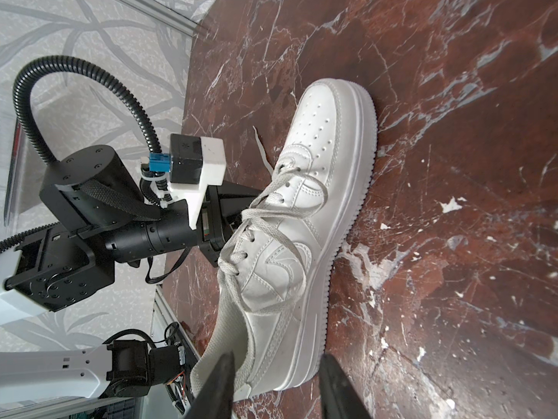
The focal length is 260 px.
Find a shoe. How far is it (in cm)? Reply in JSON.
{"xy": [279, 254], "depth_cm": 20.9}
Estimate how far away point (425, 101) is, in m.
0.198
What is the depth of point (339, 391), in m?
0.073
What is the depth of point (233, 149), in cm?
45.9
